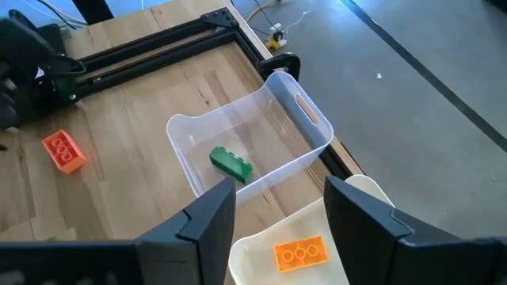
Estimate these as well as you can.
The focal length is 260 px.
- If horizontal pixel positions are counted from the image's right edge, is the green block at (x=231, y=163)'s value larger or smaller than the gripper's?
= larger
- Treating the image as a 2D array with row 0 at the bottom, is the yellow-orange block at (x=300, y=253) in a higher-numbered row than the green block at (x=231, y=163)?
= no
